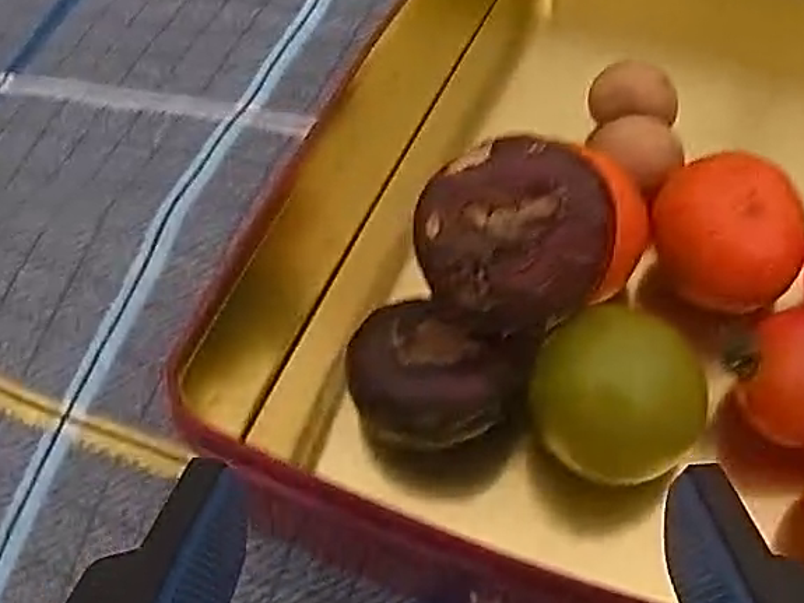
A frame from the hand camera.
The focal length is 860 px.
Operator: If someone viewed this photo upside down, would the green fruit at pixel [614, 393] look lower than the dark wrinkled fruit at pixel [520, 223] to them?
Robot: No.
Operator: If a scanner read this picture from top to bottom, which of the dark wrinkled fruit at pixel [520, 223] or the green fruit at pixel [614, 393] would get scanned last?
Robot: The green fruit.
